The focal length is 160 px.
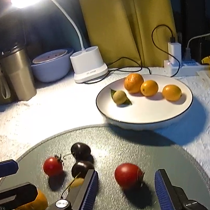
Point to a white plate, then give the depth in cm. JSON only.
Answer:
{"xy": [154, 114], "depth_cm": 26.6}

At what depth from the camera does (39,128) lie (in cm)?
31.0

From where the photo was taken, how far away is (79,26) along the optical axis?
17.88 inches

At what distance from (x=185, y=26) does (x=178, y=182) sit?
17.88 inches

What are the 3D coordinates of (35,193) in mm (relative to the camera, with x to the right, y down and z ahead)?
(-66, 76, 120)

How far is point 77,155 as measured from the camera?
0.677 ft

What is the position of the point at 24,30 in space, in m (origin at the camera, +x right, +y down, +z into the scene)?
(-0.302, -0.284, 0.495)

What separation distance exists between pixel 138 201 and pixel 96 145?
0.367ft

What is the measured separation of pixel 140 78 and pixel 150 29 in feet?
0.629

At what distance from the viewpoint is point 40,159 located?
23.5 cm

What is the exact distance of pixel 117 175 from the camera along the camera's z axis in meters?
0.162

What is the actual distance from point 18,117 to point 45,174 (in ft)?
0.722

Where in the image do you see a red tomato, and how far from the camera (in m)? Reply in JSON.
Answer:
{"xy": [128, 176], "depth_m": 0.154}

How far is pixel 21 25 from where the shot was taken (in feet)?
1.598

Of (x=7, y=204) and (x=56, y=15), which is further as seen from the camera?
(x=56, y=15)

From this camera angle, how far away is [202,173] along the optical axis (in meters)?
0.155

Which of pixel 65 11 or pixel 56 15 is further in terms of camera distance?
pixel 56 15

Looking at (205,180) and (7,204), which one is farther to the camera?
(205,180)

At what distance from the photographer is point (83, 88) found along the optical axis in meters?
0.427
